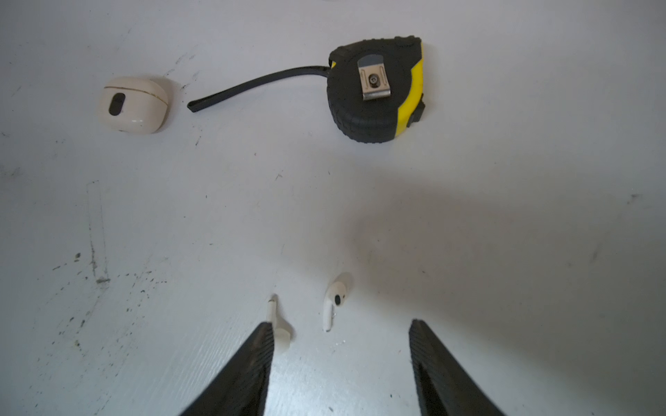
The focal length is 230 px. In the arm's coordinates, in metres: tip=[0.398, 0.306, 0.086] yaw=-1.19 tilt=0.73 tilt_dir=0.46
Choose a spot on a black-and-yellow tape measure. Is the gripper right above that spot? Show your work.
Black-and-yellow tape measure: pixel (375, 90)
Spot straight below the gripper: (347, 305)
Offset right in the picture ≈ 0.023 m
Offset up in the picture ≈ 0.134 m
Picture right, in the arm's axes = (cos(yaw), sin(yaw)) = (cos(-1.19), sin(-1.19)) = (0.372, -0.928)
Picture up, in the arm's axes = (-sin(yaw), cos(yaw)) = (0.928, 0.372)
Move = offset right · picture right + offset up · picture up = 0.023 · (0.372, -0.928) + 0.134 · (0.928, 0.372) = (0.133, 0.029) m
Goal = tip + move = (0.398, 0.306) + (0.133, 0.029) = (0.531, 0.335) m
Length of the move = √(0.133² + 0.029²) = 0.136 m
Lined up (within 0.02 m)? 0.136 ≥ 0.02, so no
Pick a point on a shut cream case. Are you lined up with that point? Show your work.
Shut cream case: pixel (133, 104)
Spot straight below the gripper: (347, 305)
Offset right in the picture ≈ -0.174 m
Offset up in the picture ≈ 0.147 m
Picture right, in the arm's axes = (cos(yaw), sin(yaw)) = (cos(-1.19), sin(-1.19)) = (0.372, -0.928)
Picture up, in the arm's axes = (-sin(yaw), cos(yaw)) = (0.928, 0.372)
Move = offset right · picture right + offset up · picture up = -0.174 · (0.372, -0.928) + 0.147 · (0.928, 0.372) = (0.072, 0.216) m
Goal = tip + move = (0.398, 0.306) + (0.072, 0.216) = (0.470, 0.522) m
Length of the move = √(0.072² + 0.216²) = 0.228 m
Lined up (within 0.02 m)? 0.228 ≥ 0.02, so no
